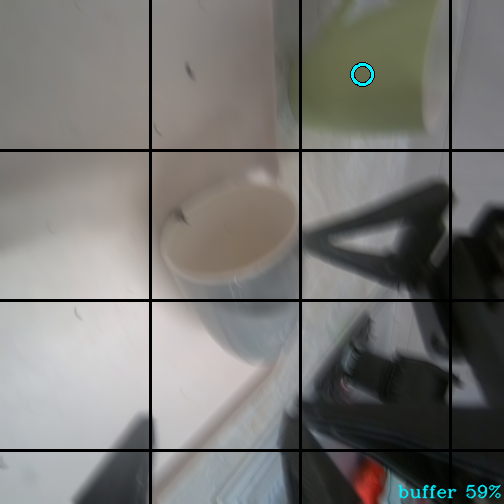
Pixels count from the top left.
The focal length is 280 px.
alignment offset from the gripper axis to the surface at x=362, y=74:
4.1 inches to the right; 4.5 inches up
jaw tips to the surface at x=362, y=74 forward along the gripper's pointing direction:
6.8 inches
